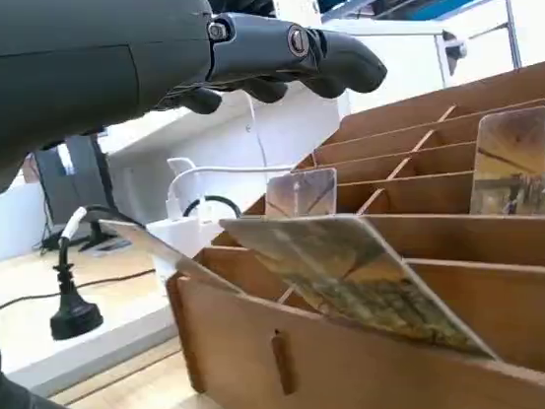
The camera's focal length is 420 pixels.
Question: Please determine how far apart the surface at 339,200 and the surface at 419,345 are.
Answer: 0.121 m

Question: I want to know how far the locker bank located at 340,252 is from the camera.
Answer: I can't find the locker bank in this picture.

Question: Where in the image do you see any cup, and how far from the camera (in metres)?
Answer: The camera can't see the cup from here.

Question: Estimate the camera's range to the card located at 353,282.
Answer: 0.101 m

